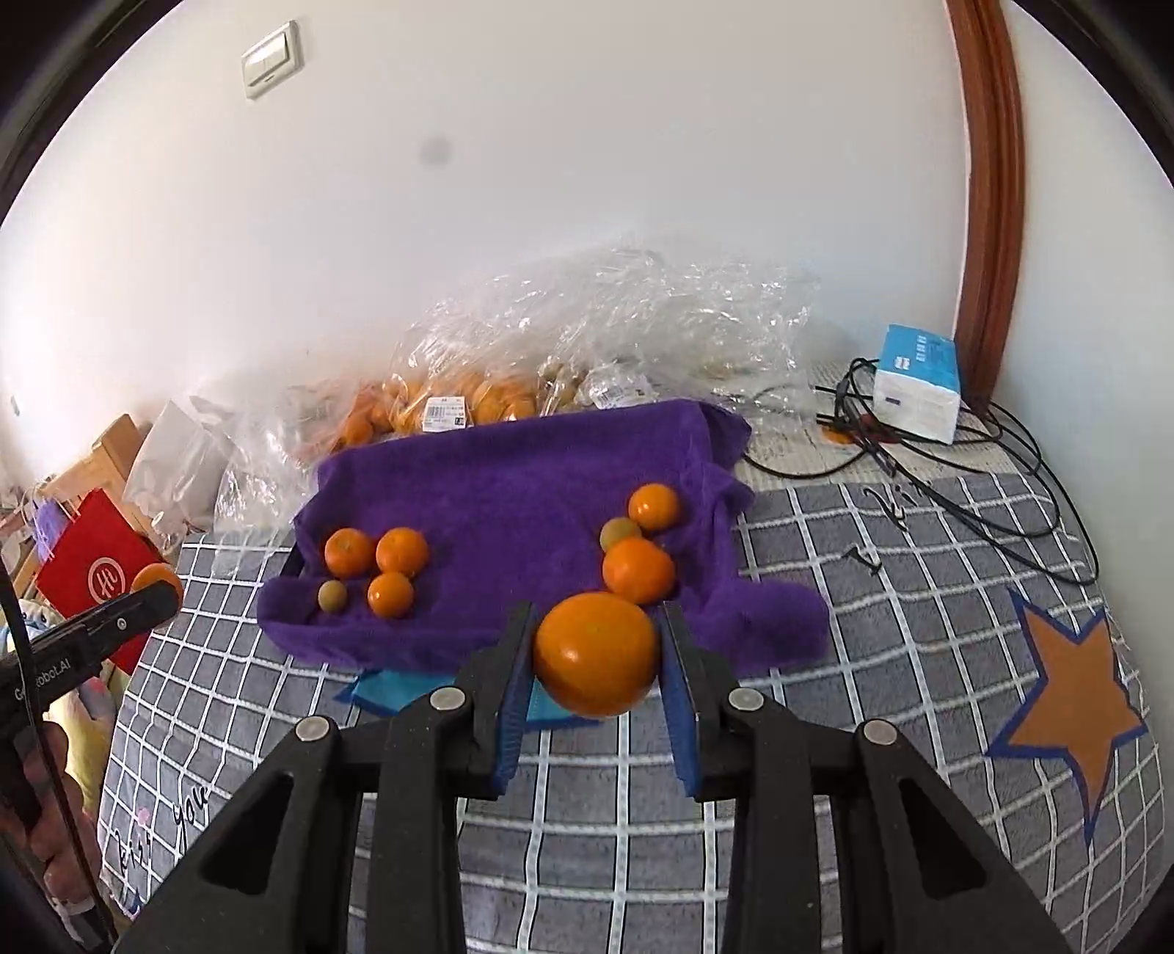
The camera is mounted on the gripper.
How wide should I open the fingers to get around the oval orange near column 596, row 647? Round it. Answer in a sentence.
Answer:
The physical width of the oval orange near column 596, row 647 comes out to 3 centimeters.
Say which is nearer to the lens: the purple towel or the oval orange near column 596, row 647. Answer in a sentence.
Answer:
In the depth comparison of the purple towel and the oval orange near column 596, row 647, the closer one is the oval orange.
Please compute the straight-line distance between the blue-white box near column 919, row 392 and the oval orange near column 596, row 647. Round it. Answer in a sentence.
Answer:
From the blue-white box near column 919, row 392 to the oval orange near column 596, row 647 it is 39 centimeters.
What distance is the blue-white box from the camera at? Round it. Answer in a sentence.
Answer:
In this image, the depth of the blue-white box is roughly 32 centimeters.
